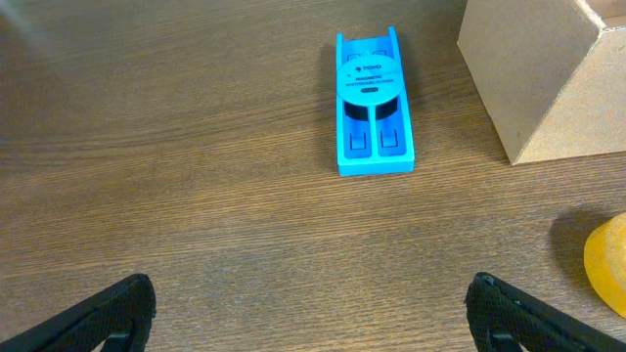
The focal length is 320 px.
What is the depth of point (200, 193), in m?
0.25
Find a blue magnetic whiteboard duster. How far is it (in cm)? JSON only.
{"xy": [375, 132], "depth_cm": 22.3}
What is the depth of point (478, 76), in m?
0.24
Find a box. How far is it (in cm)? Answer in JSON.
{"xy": [542, 47], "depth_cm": 16.5}
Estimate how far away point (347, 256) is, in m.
0.20
